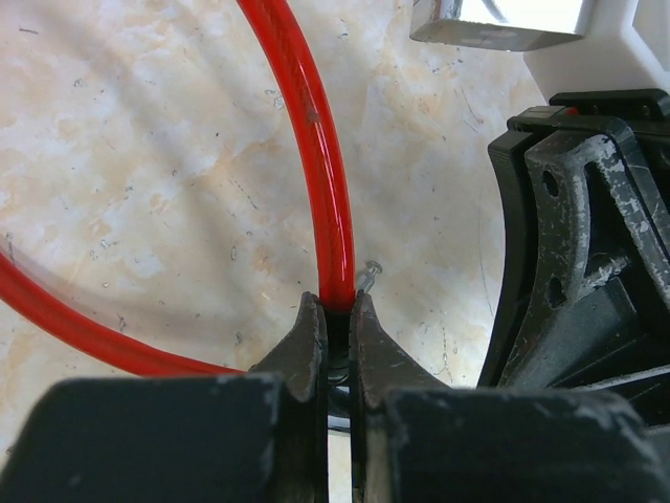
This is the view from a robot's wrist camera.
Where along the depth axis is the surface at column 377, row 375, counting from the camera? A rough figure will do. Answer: About 8 cm.
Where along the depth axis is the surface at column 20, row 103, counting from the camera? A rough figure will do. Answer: About 19 cm.
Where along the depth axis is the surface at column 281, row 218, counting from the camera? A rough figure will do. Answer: About 22 cm.
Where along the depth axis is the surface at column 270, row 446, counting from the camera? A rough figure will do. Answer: About 3 cm.
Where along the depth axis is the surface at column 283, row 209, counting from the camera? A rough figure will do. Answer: About 22 cm.
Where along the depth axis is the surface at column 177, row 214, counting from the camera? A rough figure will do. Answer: About 20 cm.
